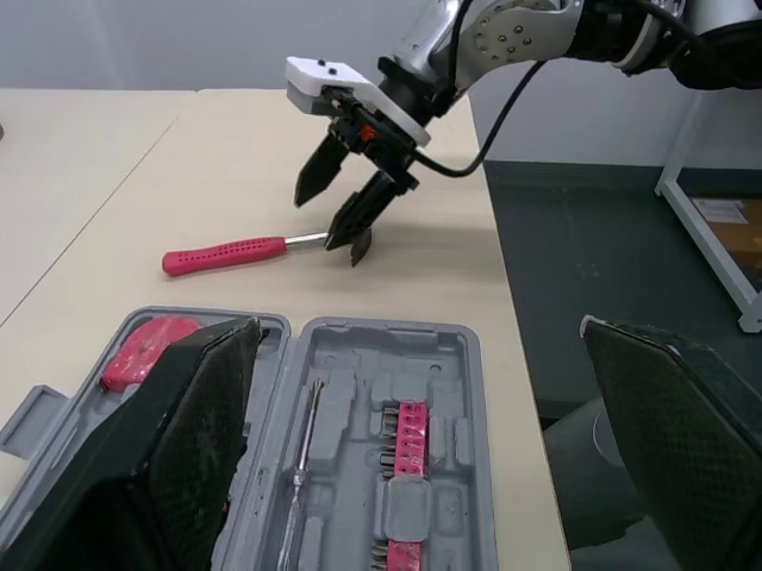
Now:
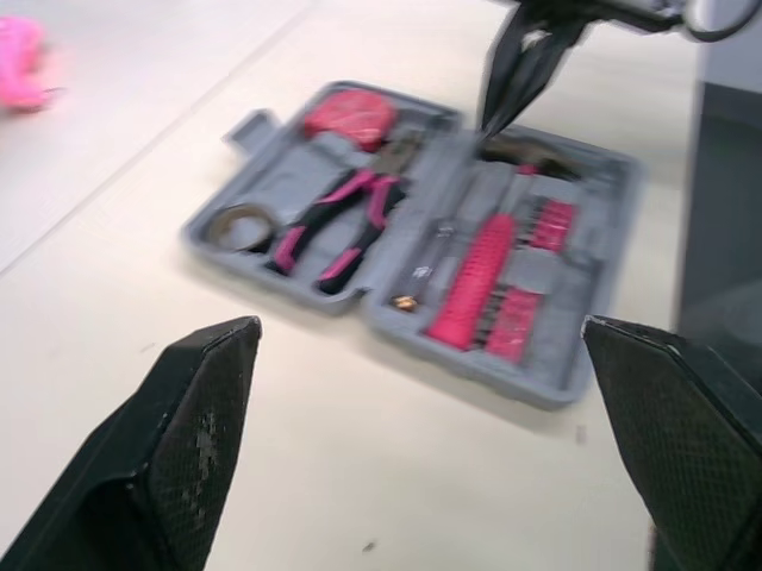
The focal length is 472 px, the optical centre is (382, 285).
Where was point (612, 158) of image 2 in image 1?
[445, 332]
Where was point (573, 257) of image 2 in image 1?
[441, 467]
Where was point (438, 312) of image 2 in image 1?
out of view
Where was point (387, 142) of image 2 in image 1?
hidden
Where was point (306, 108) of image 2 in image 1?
[106, 358]
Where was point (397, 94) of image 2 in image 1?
[209, 312]
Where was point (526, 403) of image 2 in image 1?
out of view
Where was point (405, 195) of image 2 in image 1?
[243, 447]
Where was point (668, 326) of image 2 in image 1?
[552, 508]
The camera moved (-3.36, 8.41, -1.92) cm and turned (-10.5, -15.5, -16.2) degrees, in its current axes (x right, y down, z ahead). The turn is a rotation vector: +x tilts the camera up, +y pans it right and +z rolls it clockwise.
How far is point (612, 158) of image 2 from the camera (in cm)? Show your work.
In image 1: (445, 332)
Lens distortion: small
Corrected for the turn = (445, 332) rotated by (10.5, 15.5, 16.2) degrees = (577, 282)
Parallax in y = 282 - 158 = 124 px
Pixels from centre = 282 - 285 = -3 px
Depth = (focal length * move down - pixels from centre * move ahead) / parallax = (472 * 8.41 - (-3) * (-1.92)) / 124 = (3969.52 - 5.76) / 124 = 3963.76 / 124 = 32.0 cm
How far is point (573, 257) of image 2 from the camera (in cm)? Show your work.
In image 1: (441, 467)
Lens distortion: small
Corrected for the turn = (441, 467) rotated by (10.5, 15.5, 16.2) degrees = (527, 408)
Parallax in y = 408 - 257 = 151 px
Pixels from centre = 408 - 285 = 123 px
Depth = (focal length * move down - pixels from centre * move ahead) / parallax = (472 * 8.41 - 123 * (-1.92)) / 151 = (3969.52 - (-236.16)) / 151 = 4205.68 / 151 = 27.9 cm
